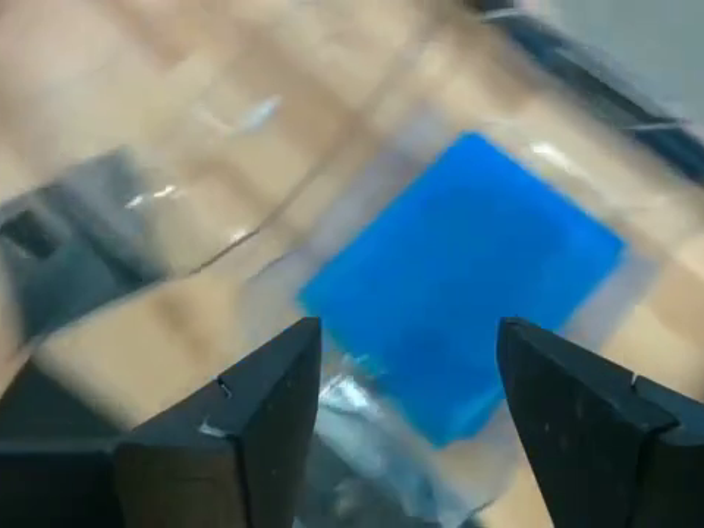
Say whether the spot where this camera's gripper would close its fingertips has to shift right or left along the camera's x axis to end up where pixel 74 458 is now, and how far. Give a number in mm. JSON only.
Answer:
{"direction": "left", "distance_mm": 36}

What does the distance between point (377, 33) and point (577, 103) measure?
17.3 centimetres

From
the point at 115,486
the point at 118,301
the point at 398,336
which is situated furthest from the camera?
the point at 118,301

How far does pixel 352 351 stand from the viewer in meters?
0.306

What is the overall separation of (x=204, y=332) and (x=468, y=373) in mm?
203

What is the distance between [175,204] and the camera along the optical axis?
0.396 m

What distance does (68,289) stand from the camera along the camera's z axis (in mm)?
394

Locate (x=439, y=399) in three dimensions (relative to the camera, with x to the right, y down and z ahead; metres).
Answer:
(0.054, 0.083, 0.290)

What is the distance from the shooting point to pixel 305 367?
91mm

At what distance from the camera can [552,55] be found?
14.74 inches

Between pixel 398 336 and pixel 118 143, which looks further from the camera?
pixel 118 143

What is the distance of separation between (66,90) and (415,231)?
1.117 feet

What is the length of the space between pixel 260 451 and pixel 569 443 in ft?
0.159

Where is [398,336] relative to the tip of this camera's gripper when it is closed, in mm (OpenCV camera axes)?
(14, 27, 193)

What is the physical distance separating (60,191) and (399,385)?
32.8cm

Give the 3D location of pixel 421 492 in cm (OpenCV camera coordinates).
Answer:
(4.9, 16.0, 33.1)

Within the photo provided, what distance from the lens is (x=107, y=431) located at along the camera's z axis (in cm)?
36.8

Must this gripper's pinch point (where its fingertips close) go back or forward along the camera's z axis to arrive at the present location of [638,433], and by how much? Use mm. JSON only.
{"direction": "back", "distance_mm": 50}

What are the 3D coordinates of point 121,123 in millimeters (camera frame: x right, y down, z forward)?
(-197, -120, 416)

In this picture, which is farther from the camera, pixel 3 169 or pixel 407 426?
pixel 3 169

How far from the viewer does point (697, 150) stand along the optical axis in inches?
13.62

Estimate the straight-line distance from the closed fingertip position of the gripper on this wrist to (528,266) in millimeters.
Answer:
214

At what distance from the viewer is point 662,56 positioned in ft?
1.186

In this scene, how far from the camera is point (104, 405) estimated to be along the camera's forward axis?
37.2 cm

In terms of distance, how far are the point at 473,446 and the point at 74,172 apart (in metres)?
0.390

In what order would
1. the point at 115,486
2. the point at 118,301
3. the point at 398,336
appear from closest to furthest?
the point at 115,486, the point at 398,336, the point at 118,301
